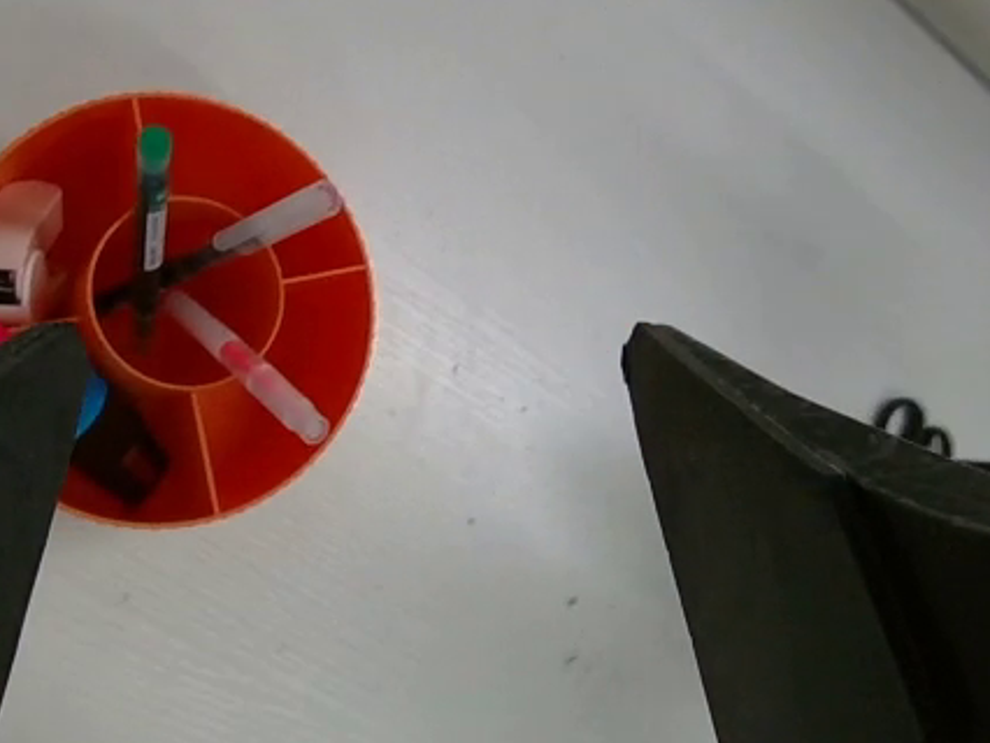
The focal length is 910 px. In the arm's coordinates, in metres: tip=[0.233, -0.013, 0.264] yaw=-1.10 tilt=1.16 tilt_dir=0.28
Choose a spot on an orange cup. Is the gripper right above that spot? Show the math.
Orange cup: at (184, 391)
Where the gripper would land: (177, 401)
Offset right in the image ≈ 0.000 m
Offset up in the image ≈ 0.002 m
Image right, in the arm's axes = (cos(yaw), sin(yaw)) = (cos(-1.10), sin(-1.10)) = (0.454, -0.891)
Image up, in the arm's axes = (-sin(yaw), cos(yaw)) = (0.891, 0.454)
Move = offset right × image right + offset up × image up = 0.000 × (0.454, -0.891) + 0.002 × (0.891, 0.454) = (0.002, 0.001) m
Goal = tip + move = (0.233, -0.013) + (0.002, 0.001) = (0.235, -0.012) m
Distance to move = √(0.002² + 0.001²) = 0.002 m
Lined up (within 0.02 m)? 0.002 < 0.02, so yes
